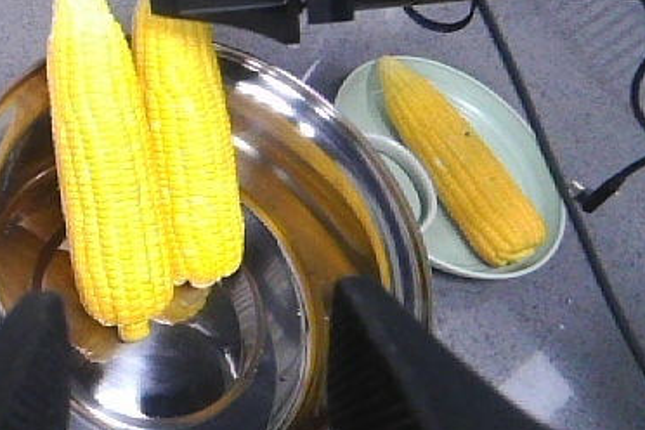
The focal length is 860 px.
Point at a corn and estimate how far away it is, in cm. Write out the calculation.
Position in the image: (496, 215)
Opposite edges: (380, 60), (525, 256)
Span in the image = √((525 - 380)² + (256 - 60)²) = 244 px
Real span ≈ 18.3 cm
Depth = focal length · real span / span in the image = 860 · 18.3 / 244 = 64.5 cm
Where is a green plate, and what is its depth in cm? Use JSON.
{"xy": [488, 111], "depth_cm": 71.9}
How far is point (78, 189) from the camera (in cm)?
41.0
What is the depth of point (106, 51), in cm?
40.6
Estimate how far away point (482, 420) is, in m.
0.082
